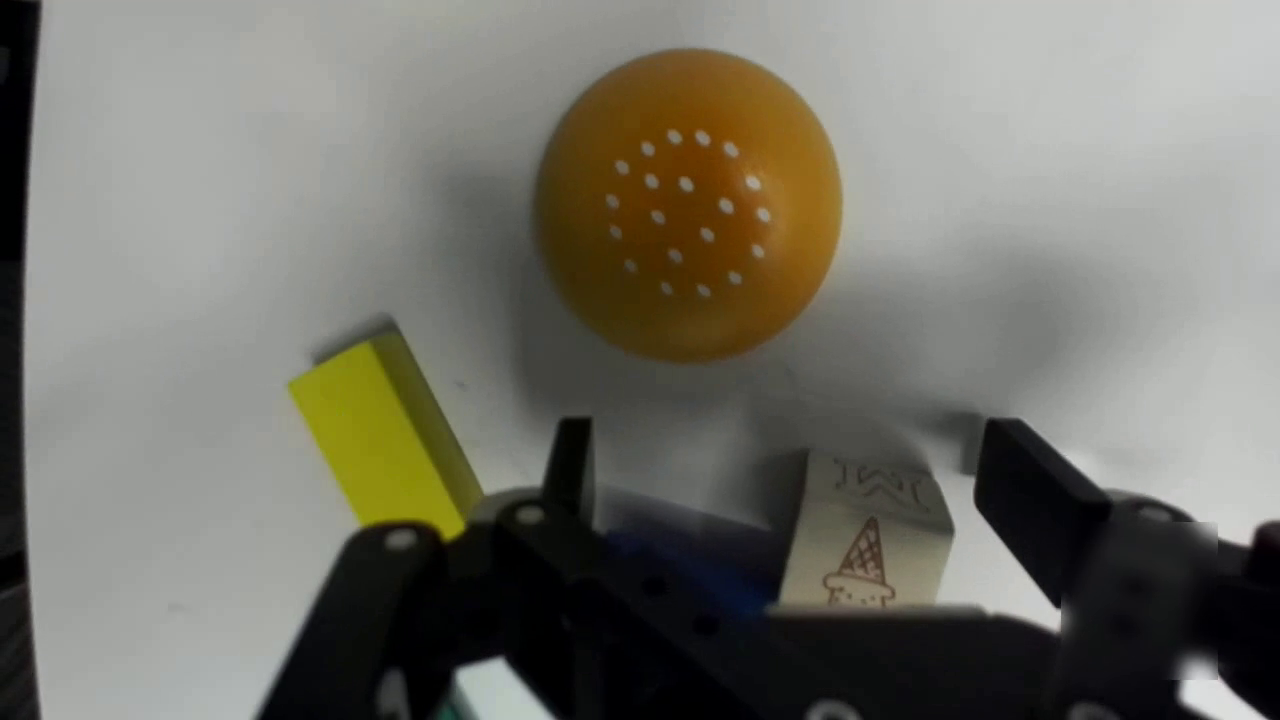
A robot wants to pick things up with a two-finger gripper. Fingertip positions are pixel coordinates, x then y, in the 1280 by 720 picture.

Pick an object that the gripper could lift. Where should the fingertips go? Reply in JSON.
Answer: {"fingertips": [[661, 3], [700, 403]]}

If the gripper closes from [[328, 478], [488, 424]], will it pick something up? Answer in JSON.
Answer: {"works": true}

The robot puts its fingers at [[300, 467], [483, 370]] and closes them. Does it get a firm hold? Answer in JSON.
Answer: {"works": true}

